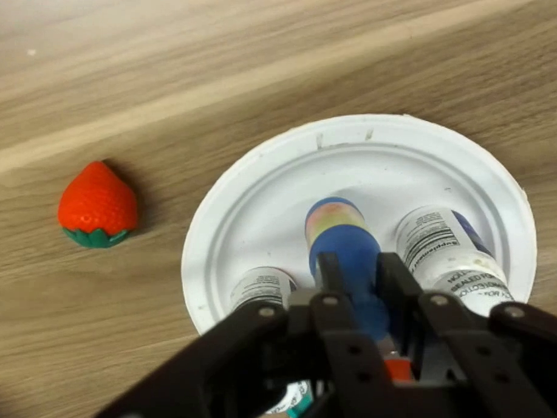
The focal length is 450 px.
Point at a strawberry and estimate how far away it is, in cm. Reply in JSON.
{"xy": [97, 205], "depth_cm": 24.1}
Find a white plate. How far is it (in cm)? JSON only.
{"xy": [391, 161], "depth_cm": 25.6}
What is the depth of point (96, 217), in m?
0.240
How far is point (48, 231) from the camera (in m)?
0.293
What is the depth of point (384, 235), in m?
0.284
